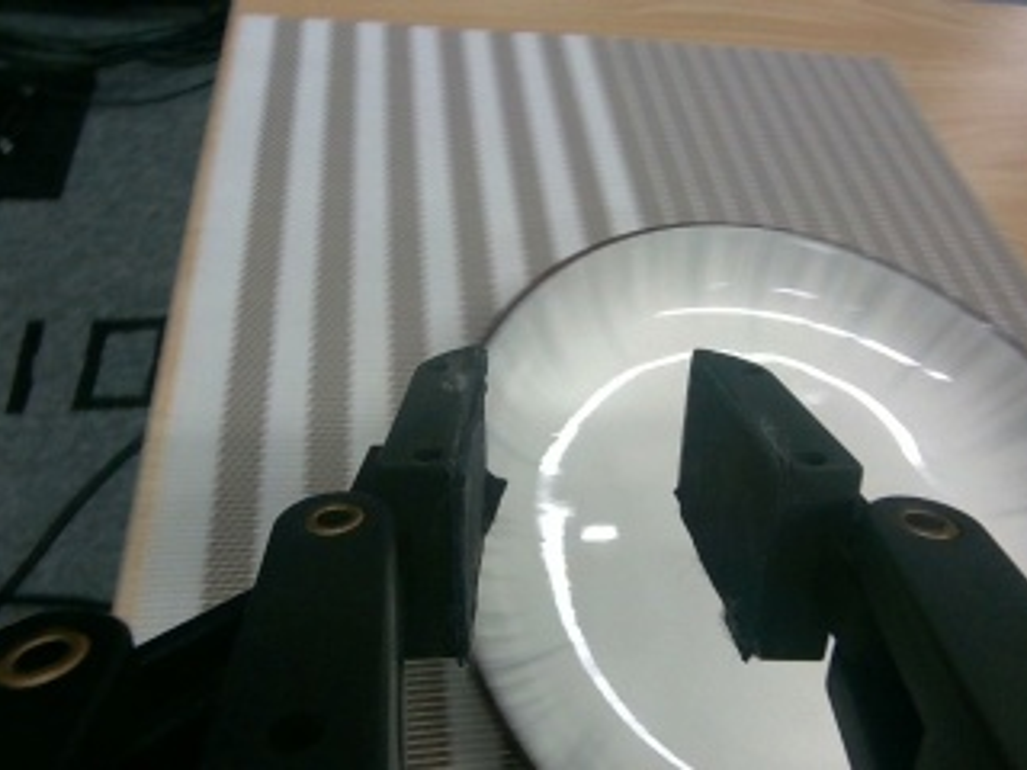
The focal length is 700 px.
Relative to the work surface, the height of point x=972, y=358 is 2.5 centimetres.
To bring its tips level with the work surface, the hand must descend 7.7 centimetres.
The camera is 17.4 centimetres above the work surface.
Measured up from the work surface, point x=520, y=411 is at 1.7 centimetres.
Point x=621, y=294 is 2.1 centimetres above the work surface.
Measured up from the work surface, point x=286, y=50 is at 0.0 centimetres.
